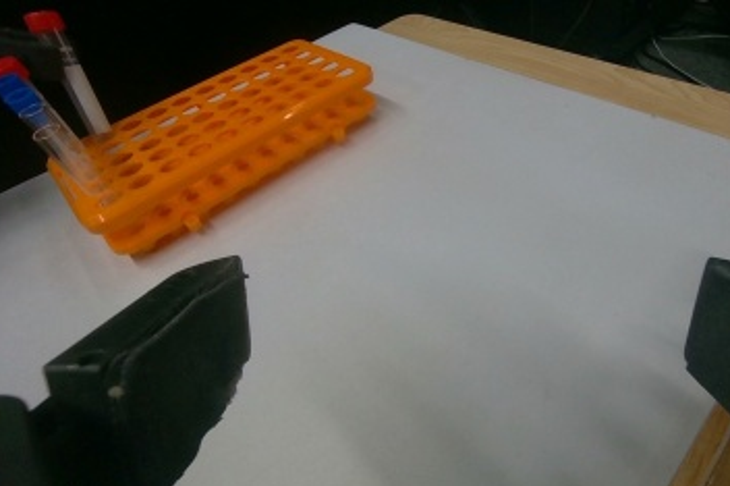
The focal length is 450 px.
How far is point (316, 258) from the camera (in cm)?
30.3
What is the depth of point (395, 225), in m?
0.314
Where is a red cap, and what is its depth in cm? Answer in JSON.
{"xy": [44, 21], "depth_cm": 32.0}
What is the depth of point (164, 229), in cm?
31.8
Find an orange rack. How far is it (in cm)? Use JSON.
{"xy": [193, 150], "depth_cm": 33.0}
